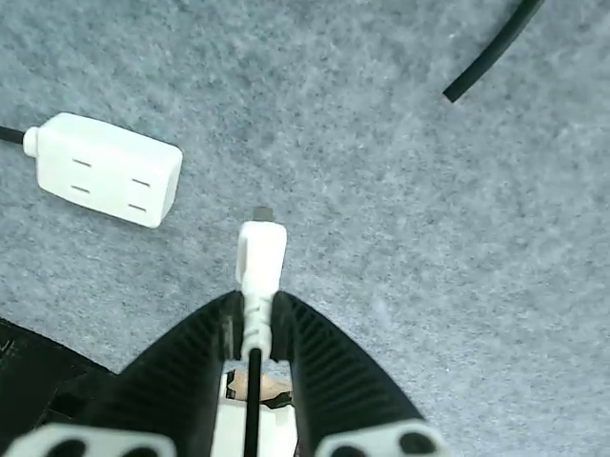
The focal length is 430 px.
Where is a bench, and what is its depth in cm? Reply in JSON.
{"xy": [457, 239], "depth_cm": 19.7}
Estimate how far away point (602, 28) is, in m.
0.146
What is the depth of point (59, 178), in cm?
16.8
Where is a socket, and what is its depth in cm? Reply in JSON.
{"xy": [106, 171], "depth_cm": 16.5}
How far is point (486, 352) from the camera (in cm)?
23.9
